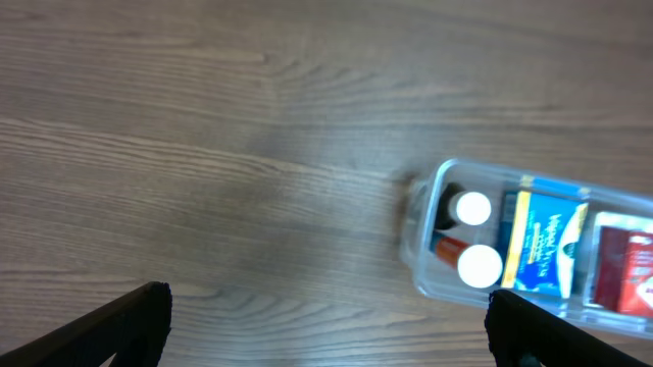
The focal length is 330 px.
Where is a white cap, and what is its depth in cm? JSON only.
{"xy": [480, 260], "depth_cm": 26.3}
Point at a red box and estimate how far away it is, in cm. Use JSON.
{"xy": [624, 283], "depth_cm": 33.1}
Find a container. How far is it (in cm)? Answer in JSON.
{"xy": [588, 311], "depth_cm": 35.1}
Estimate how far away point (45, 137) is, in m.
0.375
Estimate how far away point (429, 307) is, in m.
0.401
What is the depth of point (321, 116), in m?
0.395
